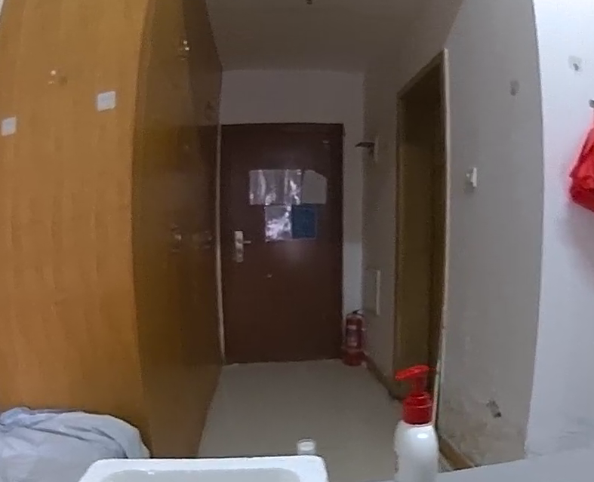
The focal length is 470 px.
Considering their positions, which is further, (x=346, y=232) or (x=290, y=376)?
(x=346, y=232)

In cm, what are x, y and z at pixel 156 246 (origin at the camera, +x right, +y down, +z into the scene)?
(-52.8, 0.1, 170.8)

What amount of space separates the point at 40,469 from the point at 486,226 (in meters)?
1.762

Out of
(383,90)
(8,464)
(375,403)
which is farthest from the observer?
(383,90)

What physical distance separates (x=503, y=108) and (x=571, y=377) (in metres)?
1.034

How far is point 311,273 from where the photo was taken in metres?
3.957

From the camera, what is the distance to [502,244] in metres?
1.614

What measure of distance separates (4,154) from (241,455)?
5.814 ft

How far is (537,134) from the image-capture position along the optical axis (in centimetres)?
138.7

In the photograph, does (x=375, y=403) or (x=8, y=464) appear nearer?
(x=8, y=464)

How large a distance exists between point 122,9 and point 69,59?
23.2cm

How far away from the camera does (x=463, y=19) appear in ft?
6.392

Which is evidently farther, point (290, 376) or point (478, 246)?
point (290, 376)

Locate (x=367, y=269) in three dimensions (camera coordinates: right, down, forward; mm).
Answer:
(573, 230, 3745)

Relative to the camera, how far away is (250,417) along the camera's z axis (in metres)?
2.668

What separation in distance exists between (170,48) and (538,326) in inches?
69.60

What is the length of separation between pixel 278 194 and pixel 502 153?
8.155ft

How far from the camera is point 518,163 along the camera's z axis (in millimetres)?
1510

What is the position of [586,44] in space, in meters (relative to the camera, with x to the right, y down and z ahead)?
(0.983, -0.798, 1.356)

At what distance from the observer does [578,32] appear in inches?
53.34

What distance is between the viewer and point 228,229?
3.907m

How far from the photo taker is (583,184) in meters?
1.262

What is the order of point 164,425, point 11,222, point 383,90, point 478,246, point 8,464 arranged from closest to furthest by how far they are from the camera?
point 8,464 → point 11,222 → point 164,425 → point 478,246 → point 383,90
